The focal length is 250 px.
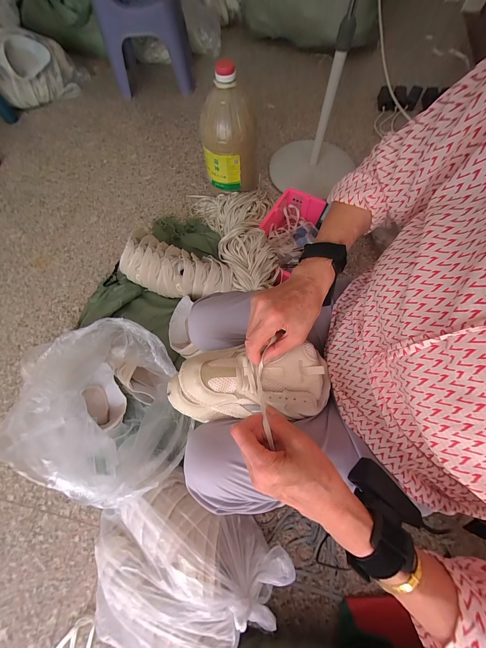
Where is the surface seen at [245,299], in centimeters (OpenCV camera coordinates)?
(0.3, -4.2, 41.9)

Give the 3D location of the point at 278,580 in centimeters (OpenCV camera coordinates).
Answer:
(7.3, 52.8, 50.8)

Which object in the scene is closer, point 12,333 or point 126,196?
point 12,333

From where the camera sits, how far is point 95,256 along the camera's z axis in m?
0.966

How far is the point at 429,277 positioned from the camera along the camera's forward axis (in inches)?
9.45

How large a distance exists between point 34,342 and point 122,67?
4.225 ft

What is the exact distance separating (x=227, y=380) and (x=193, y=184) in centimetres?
112.5

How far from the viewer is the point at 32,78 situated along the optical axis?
106.0 centimetres

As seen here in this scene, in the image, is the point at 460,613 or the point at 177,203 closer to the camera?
the point at 460,613

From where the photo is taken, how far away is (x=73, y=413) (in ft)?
1.740

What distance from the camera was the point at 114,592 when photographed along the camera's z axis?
52.8 centimetres

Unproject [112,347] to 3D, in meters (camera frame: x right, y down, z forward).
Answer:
(-0.340, 0.060, 0.644)

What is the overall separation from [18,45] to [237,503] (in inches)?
66.78

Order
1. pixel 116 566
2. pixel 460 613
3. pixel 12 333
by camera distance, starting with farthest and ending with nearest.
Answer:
pixel 12 333 > pixel 116 566 > pixel 460 613

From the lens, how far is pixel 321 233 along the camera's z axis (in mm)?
354

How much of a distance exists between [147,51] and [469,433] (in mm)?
2003

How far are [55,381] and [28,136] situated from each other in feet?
4.254

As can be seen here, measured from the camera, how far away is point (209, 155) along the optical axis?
93.7 centimetres

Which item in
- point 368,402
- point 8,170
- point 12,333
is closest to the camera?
point 368,402

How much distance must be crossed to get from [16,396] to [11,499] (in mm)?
283

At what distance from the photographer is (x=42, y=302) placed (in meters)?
0.893

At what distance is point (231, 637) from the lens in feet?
1.488

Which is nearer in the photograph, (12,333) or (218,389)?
(218,389)
